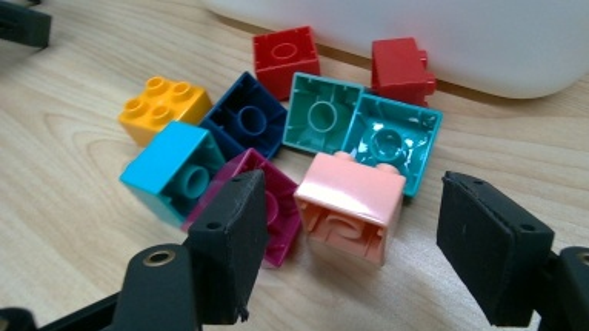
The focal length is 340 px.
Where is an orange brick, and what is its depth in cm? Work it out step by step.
Location: (171, 100)
Edge pixels: (121, 123), (202, 89)
Span in pixels = sqrt((202 - 121)**2 + (123 - 89)**2) = 88 px
Real span ~ 4.0 cm
Depth = focal length * real span / span in pixels = 340 * 4.0 / 88 = 15.5 cm
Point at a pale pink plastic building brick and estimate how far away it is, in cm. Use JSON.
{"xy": [349, 193], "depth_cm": 10.5}
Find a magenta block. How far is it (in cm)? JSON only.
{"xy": [283, 220], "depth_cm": 12.9}
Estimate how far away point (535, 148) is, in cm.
14.5
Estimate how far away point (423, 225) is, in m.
0.13
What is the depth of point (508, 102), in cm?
16.2
